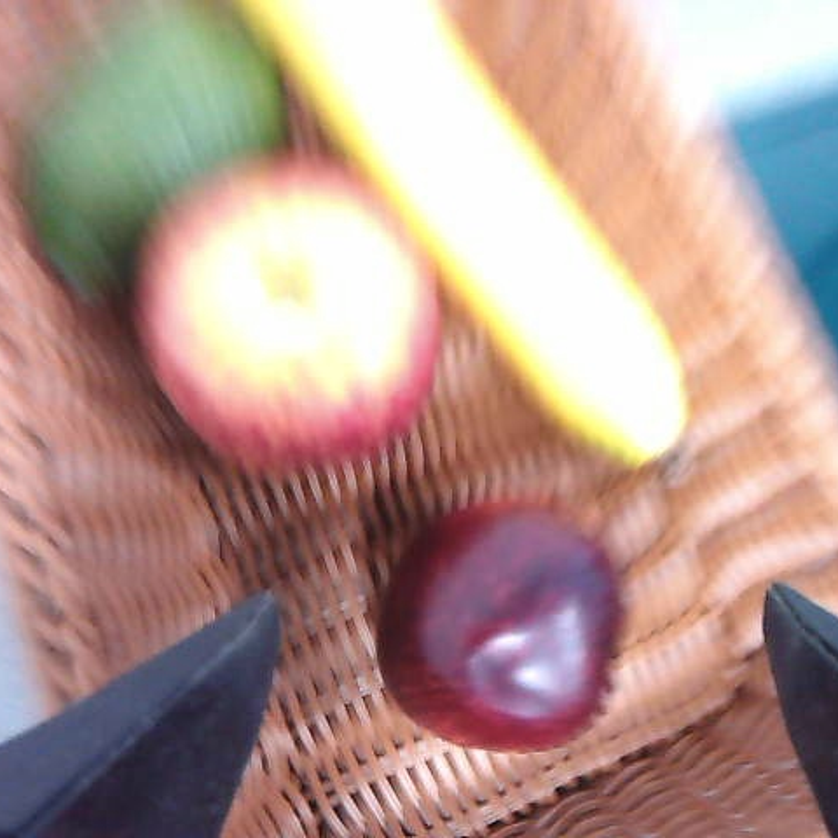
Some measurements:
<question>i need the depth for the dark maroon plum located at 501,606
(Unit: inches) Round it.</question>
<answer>7 inches</answer>
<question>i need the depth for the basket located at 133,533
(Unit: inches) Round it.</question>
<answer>8 inches</answer>
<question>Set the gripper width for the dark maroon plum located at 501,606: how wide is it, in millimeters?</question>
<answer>57 millimeters</answer>
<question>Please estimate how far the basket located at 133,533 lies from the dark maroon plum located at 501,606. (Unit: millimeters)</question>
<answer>97 millimeters</answer>
